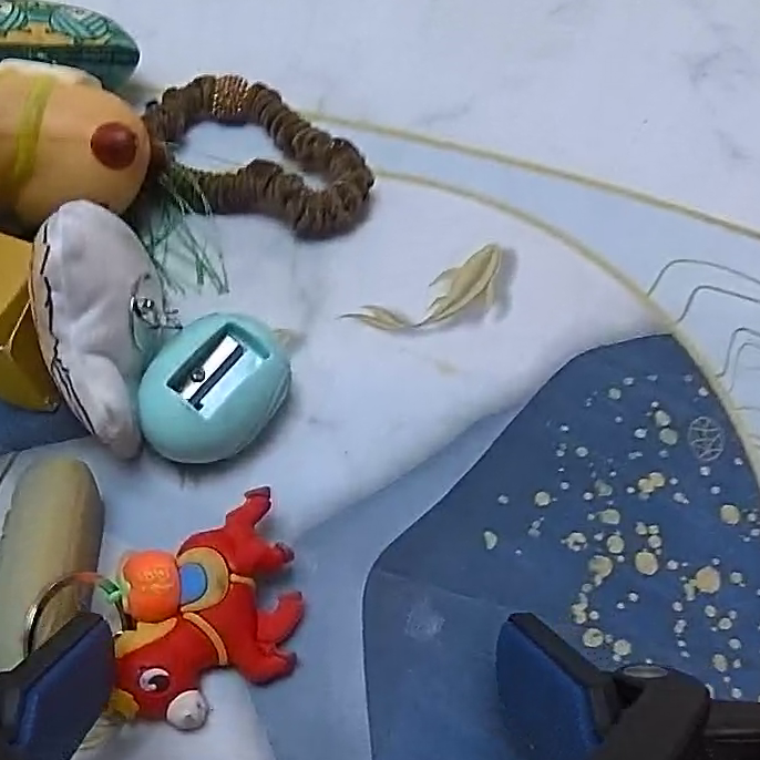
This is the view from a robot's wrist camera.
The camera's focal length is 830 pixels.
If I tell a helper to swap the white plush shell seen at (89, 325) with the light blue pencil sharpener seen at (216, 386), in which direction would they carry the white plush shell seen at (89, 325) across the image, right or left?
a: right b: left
a
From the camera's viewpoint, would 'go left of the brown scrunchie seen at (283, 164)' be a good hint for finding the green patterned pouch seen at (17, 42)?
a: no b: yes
b
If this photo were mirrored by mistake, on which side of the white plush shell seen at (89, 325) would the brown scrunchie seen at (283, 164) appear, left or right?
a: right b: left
b
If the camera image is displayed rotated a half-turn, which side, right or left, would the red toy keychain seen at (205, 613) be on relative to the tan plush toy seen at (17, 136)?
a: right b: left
b
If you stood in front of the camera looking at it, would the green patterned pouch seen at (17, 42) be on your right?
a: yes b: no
a
